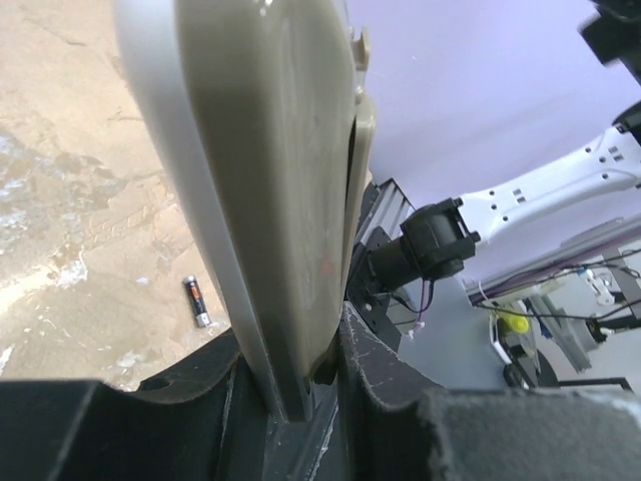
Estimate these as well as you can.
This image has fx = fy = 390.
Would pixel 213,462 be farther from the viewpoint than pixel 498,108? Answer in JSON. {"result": false}
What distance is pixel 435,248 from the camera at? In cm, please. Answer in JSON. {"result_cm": 46.3}
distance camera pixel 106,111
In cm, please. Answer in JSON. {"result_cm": 34.0}
